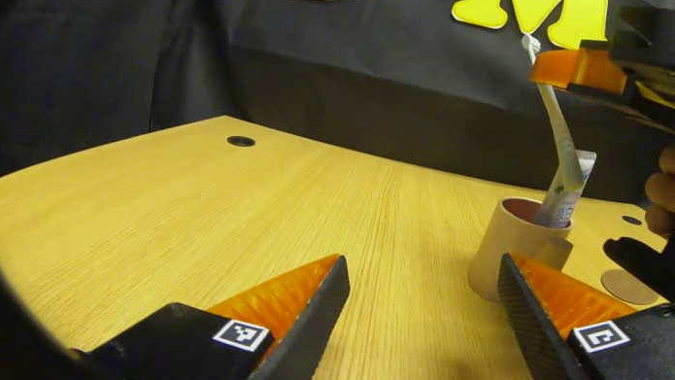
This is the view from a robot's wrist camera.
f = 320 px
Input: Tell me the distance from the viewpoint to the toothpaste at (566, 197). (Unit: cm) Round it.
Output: I'd say 19 cm.
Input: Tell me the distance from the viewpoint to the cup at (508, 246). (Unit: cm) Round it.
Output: I'd say 22 cm.
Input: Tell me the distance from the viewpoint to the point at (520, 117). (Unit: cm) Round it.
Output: I'd say 50 cm.
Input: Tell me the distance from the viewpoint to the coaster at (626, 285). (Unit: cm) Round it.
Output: I'd say 23 cm.
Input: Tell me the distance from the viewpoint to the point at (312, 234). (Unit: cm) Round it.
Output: I'd say 31 cm.
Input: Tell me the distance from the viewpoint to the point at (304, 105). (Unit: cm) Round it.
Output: I'd say 62 cm.
